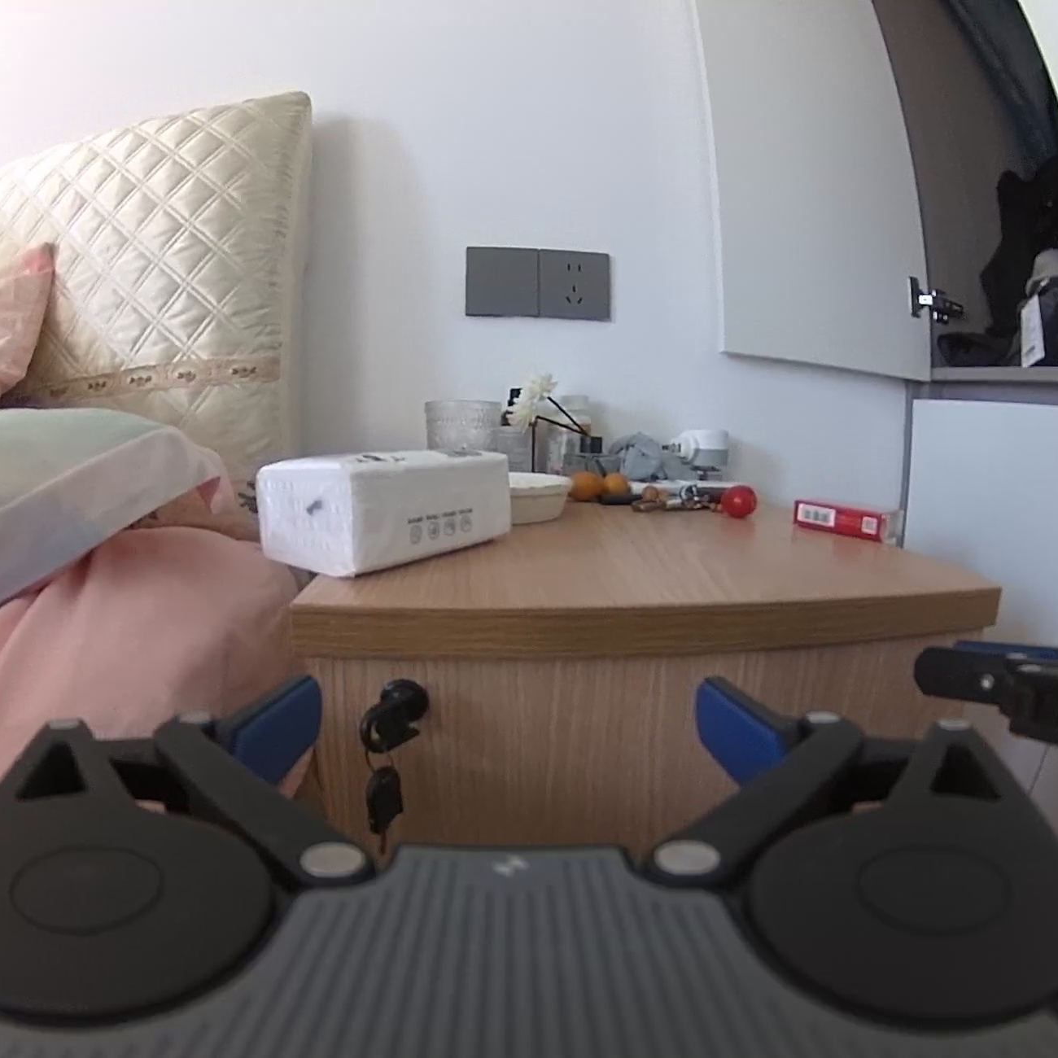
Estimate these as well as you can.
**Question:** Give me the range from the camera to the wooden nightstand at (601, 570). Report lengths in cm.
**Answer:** 32 cm.

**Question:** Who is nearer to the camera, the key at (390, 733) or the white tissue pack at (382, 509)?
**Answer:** The key.

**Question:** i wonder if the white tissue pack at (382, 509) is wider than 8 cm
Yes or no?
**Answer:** No.

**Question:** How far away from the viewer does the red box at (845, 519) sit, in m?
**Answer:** 0.42 m.

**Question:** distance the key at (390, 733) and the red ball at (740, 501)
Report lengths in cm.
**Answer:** 37 cm.

